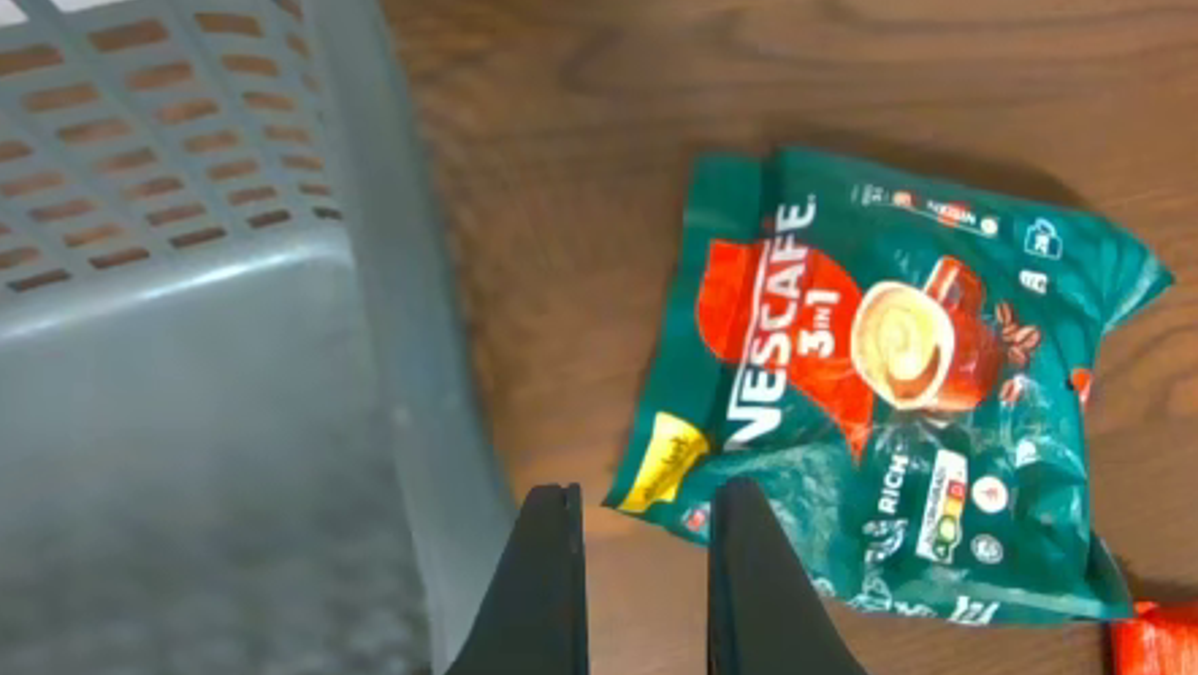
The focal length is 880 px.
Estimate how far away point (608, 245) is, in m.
0.48
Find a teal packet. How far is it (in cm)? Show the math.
Pixel: (898, 302)
Endpoints: (662, 338), (1082, 436)
Size in the image = √((1082 − 662)² + (436 − 338)²) = 431 px
Real size ≈ 19.6 cm
Depth = focal length × real size / size in the image = 880 × 19.6 / 431 = 40.0 cm
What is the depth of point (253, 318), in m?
0.42
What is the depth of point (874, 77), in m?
0.53
